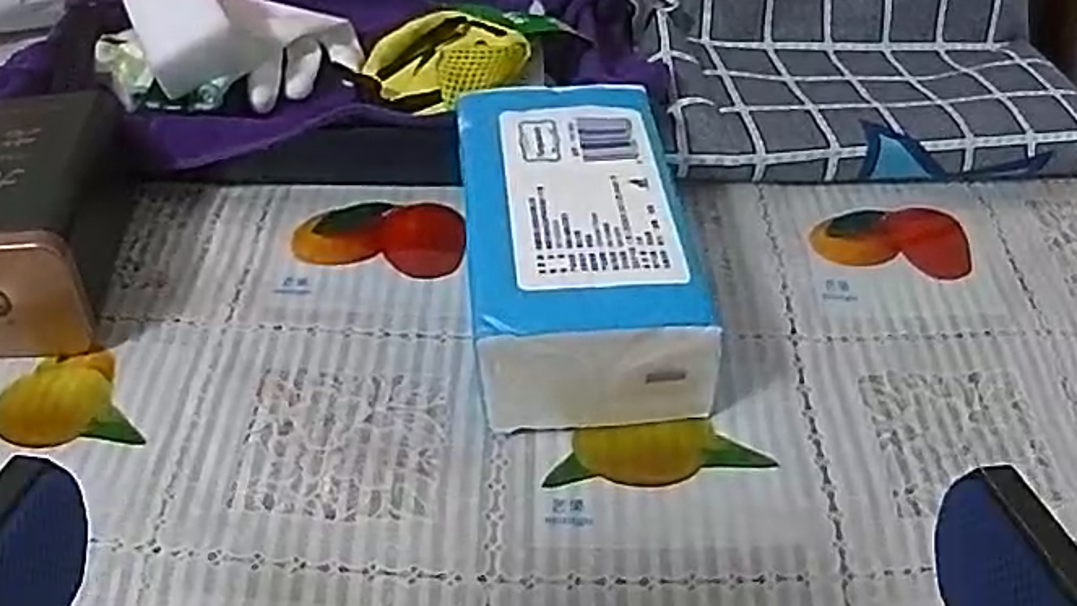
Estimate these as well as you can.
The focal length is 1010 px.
Measured point to point, the blue tissue pack at (587, 281) and the white sponge block at (189, 39) are 27.2 cm apart.
The gold-ended dark box is at a depth of 37.7 cm.
A gripper closing on the blue tissue pack needs an opening of about 9.0 cm.
